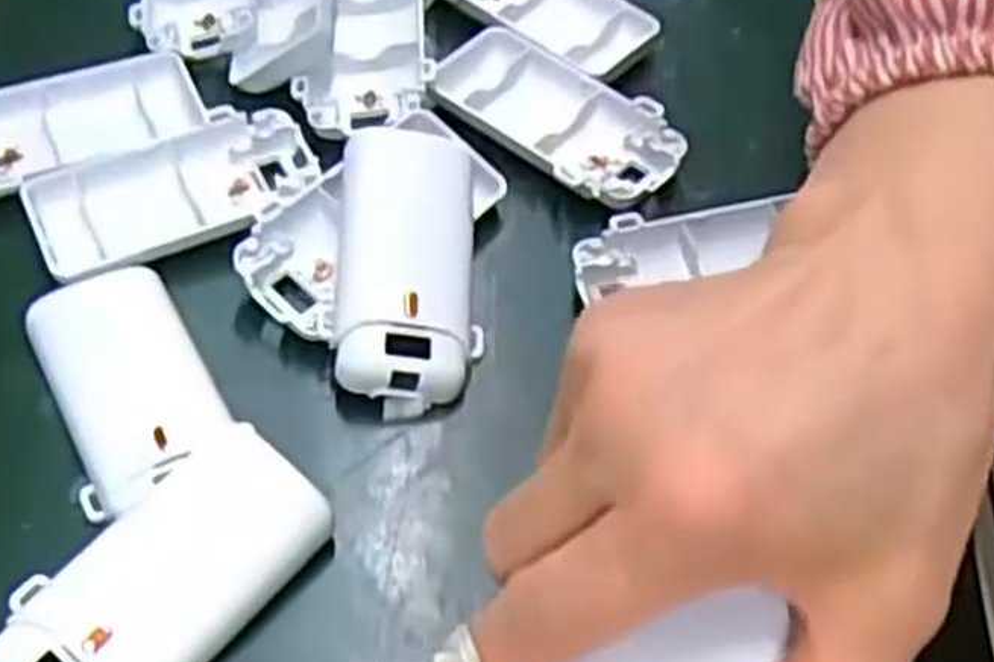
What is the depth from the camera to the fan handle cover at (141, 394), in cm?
34.3
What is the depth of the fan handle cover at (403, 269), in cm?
36.8
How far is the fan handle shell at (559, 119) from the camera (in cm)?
41.1
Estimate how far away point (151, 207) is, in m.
0.37
